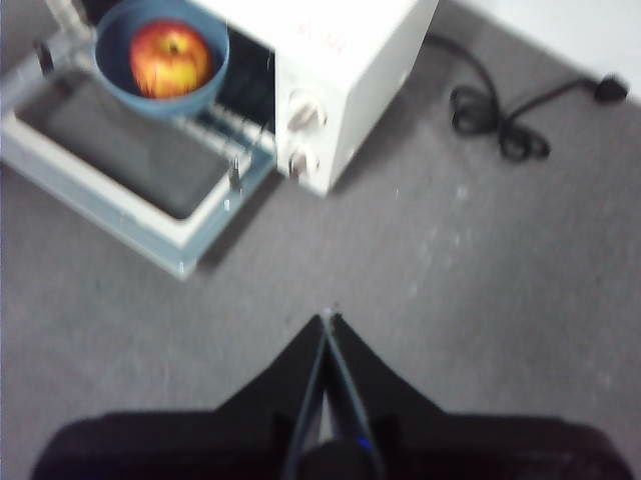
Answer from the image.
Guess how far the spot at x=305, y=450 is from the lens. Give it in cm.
8.6 cm
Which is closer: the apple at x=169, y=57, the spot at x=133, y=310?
The apple at x=169, y=57
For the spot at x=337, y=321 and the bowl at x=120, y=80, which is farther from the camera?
The bowl at x=120, y=80
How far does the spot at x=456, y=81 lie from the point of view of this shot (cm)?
62.2 cm
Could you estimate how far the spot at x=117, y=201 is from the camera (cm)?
45.7 cm
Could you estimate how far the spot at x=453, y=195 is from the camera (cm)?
55.7 cm
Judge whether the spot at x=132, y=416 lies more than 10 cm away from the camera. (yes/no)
No
